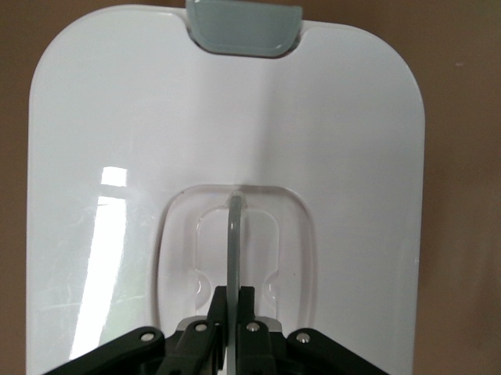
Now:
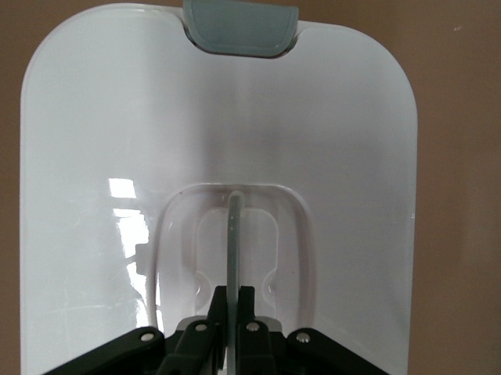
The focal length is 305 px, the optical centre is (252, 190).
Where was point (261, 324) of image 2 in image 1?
on the gripper
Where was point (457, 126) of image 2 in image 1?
[444, 155]
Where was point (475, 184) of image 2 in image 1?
[453, 214]
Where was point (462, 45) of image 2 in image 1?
[461, 81]
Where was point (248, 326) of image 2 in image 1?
on the gripper
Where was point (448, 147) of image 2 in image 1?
[432, 174]
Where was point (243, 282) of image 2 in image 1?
moved
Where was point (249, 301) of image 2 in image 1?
on the gripper
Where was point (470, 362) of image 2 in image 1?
out of view
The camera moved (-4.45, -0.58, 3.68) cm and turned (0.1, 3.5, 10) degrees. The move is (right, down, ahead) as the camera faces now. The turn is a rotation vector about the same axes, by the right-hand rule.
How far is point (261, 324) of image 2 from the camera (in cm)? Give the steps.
In image 1: it moves with the camera, so can't triangulate
Estimated depth: about 12.0 cm
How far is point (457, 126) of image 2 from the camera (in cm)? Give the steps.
In image 1: (444, 155)
Lens distortion: small
Without the rotation = (444, 155) rotated by (-0.1, -3.5, -10) degrees = (410, 127)
Shift in x = 410 - 457 = -47 px
Pixels from centre = 410 - 252 = 158 px
Depth = (focal length * move right - pixels from centre * move ahead) / shift = (305 * (-4.45) - 158 * 3.68) / (-47) = (-1357.25 - 581.44) / (-47) = -1938.69 / (-47) = 41.2 cm
